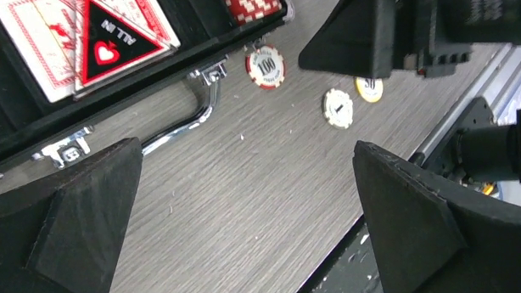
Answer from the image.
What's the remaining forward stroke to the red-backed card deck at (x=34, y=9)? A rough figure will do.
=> 0.09 meters
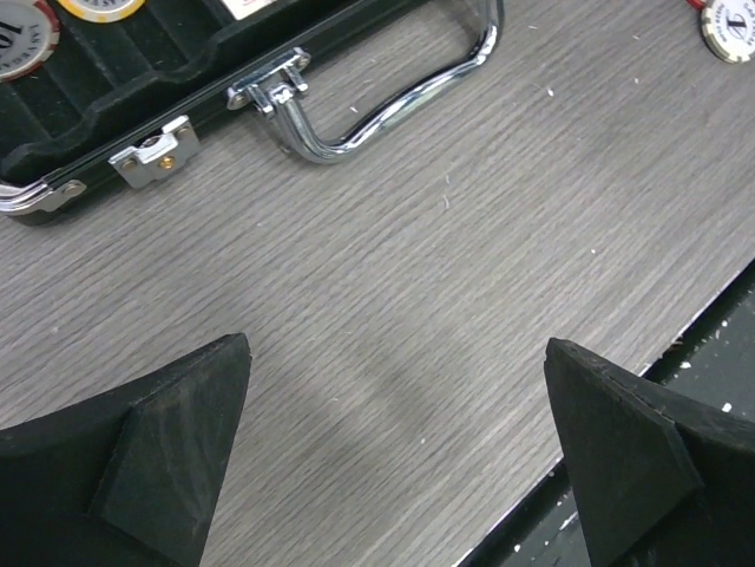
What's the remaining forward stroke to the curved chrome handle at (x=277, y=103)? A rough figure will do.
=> 0.08 meters
